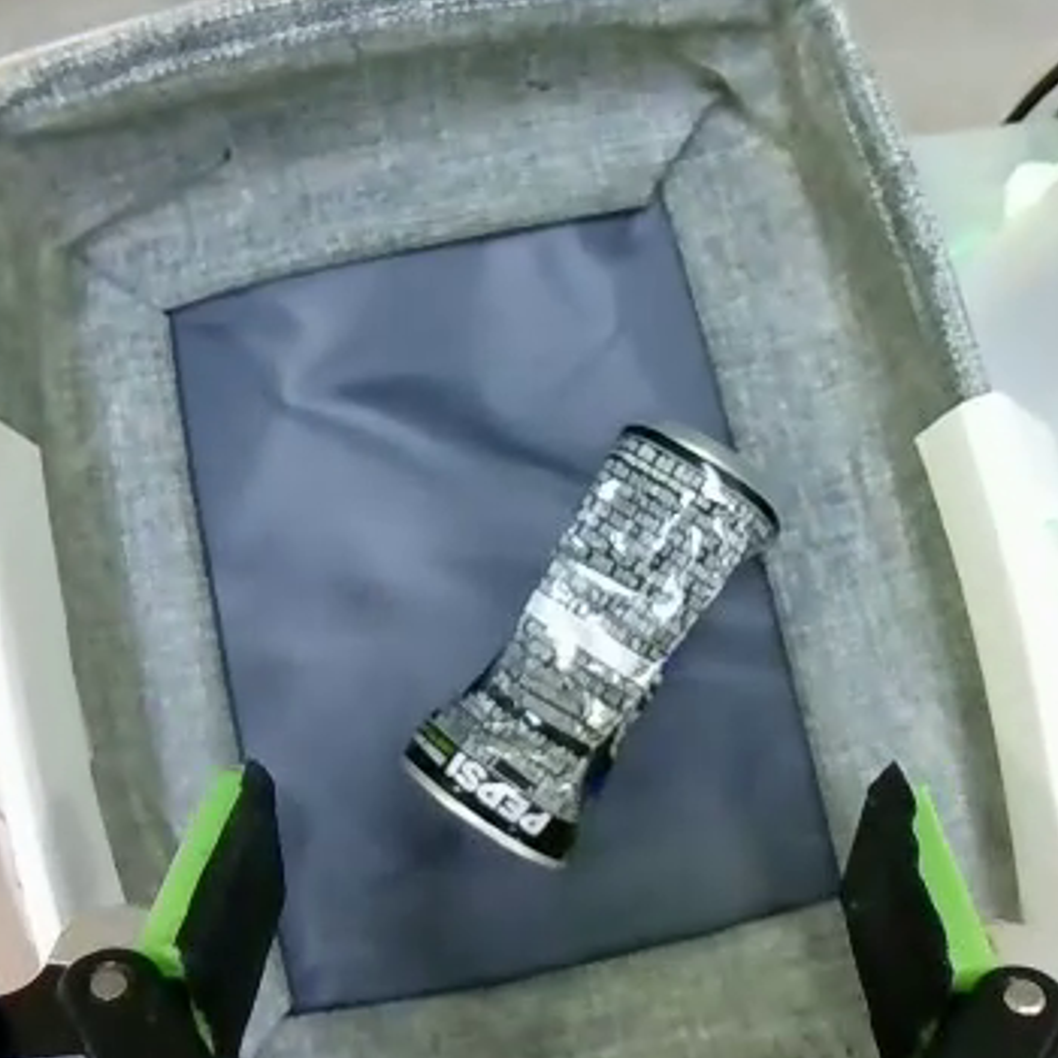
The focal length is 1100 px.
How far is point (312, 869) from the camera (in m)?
0.293
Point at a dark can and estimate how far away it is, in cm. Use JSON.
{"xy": [597, 642], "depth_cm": 26.3}
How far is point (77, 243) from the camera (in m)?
0.300
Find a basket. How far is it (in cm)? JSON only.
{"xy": [427, 46], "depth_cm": 26.2}
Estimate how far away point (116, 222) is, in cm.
30.3
